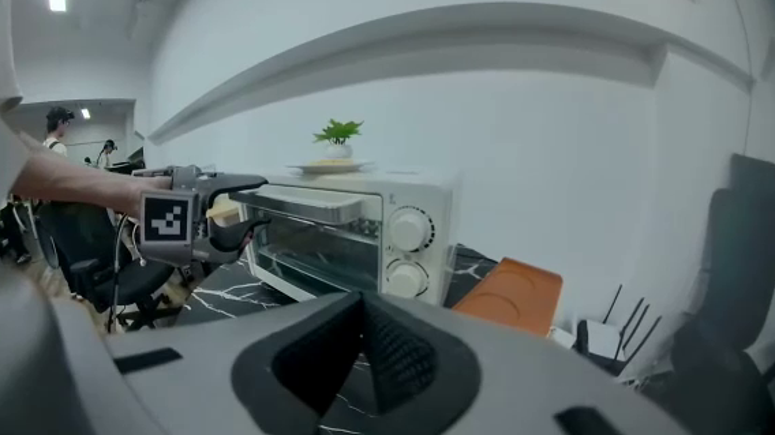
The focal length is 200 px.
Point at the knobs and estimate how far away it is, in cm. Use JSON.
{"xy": [410, 228], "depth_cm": 20.9}
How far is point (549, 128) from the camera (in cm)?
54.6
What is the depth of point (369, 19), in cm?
58.7
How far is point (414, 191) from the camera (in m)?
0.21
